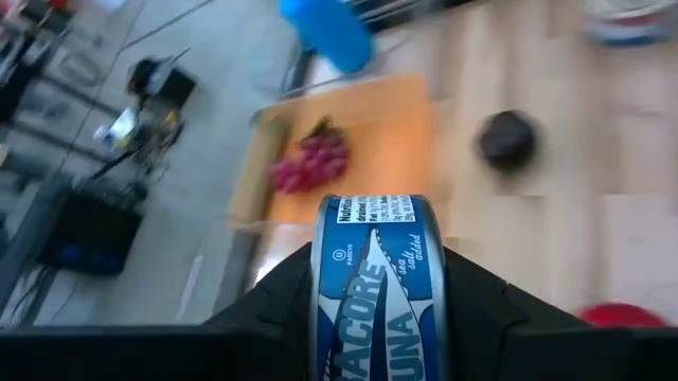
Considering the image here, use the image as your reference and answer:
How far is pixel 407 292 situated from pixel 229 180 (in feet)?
7.138

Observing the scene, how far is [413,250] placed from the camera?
0.082 meters

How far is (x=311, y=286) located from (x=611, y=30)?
394 millimetres

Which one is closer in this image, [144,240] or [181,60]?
[144,240]

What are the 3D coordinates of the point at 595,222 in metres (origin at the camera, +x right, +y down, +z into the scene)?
(0.215, 0.025, 0.287)

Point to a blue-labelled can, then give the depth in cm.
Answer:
[378,279], 7.9 cm

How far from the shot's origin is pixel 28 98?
2.643 m

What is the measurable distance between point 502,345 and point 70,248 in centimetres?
275.6

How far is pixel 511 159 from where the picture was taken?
12.28 inches

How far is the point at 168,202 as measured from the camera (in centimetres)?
242.7

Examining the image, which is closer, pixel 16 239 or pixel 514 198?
pixel 514 198

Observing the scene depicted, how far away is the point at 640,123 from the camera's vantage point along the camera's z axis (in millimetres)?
296

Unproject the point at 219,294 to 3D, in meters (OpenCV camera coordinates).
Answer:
(-0.167, 0.139, 0.469)

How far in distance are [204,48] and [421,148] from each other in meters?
3.240

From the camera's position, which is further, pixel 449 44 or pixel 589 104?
pixel 449 44

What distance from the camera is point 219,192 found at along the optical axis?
84.33 inches

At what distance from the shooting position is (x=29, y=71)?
2.654 metres

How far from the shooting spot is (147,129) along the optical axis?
297.4 centimetres
